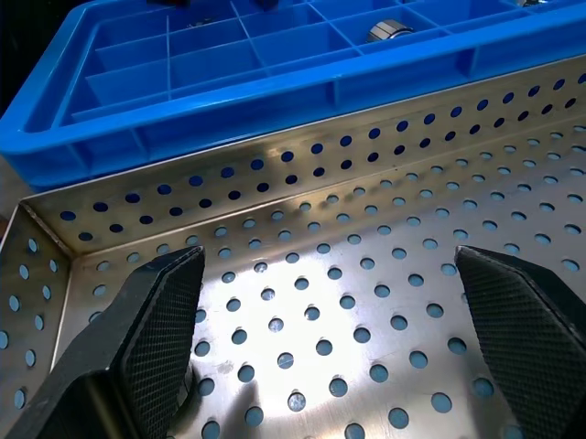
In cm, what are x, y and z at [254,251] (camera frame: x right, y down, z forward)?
(-1.7, 1.5, 17.2)

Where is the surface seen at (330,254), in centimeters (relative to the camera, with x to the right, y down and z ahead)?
(1.9, 1.6, 16.5)

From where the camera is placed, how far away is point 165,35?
27.0 cm

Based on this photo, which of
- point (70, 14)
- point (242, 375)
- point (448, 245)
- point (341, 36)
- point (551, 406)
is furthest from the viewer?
point (70, 14)

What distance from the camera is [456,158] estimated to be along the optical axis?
200mm

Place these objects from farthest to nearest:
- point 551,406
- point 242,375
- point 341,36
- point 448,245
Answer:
point 341,36
point 448,245
point 242,375
point 551,406

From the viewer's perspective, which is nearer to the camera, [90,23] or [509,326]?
[509,326]

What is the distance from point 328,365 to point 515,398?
67 mm

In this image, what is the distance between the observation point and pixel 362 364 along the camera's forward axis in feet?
0.424

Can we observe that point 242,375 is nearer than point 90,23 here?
Yes

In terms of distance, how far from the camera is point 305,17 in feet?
0.937

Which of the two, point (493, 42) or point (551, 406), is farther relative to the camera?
point (493, 42)

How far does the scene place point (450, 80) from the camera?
0.584 ft

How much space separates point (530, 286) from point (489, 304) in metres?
0.016

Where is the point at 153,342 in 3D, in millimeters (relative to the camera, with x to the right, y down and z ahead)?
(-25, 23, 66)

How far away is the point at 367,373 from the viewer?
0.127 m

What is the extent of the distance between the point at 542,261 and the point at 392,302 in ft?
0.217

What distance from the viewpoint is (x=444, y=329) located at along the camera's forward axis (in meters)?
0.134

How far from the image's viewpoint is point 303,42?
0.256 metres

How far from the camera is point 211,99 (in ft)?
0.501

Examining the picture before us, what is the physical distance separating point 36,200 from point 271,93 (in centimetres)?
11.3

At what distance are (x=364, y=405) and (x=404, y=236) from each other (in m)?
0.077

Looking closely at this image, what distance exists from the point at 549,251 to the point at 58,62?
0.279 metres
